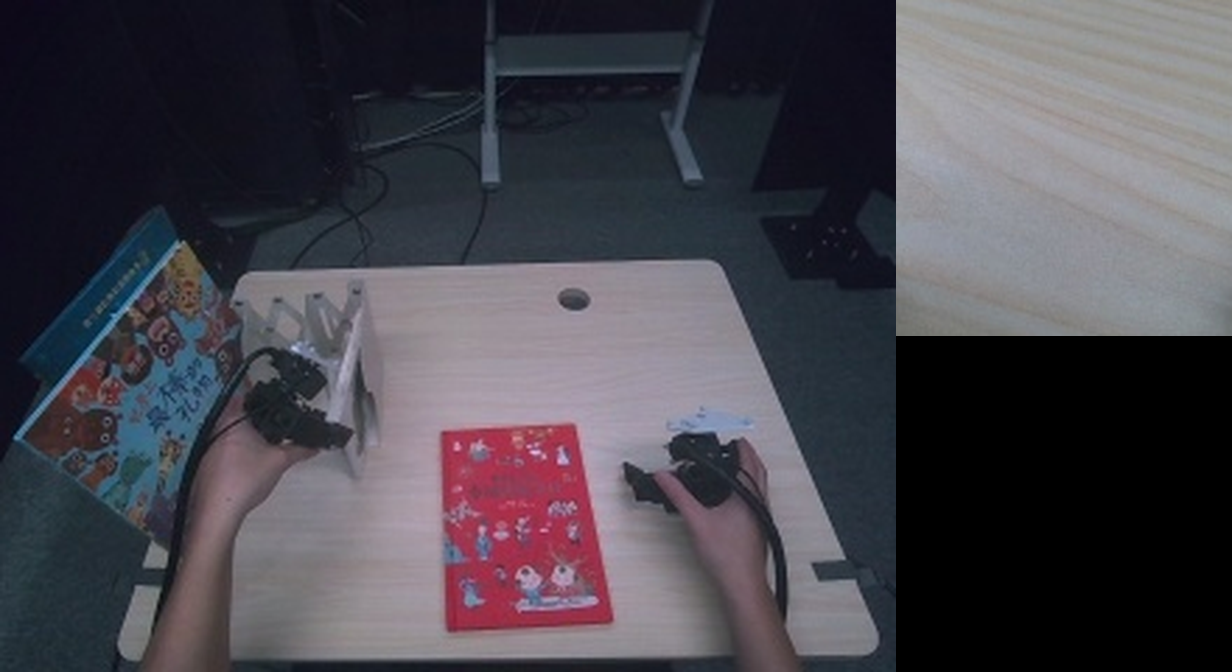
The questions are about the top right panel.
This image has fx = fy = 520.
### What distance is the surface at 986,280 from the camera at?
10.1 cm

### What distance is the bench located at 1112,105 from the camera at?
12.8 cm

### What distance is the surface at 1095,166 from the camera at?
11.8 cm

### What distance is the surface at 1088,41 from the camera at?
13.9 cm

### What distance is the surface at 1018,233 from the camera at?
10.7 cm

### What distance is the surface at 1117,176 from the camera at?
11.7 cm

### How far from the camera would you say the surface at 1015,161 is?
11.6 cm

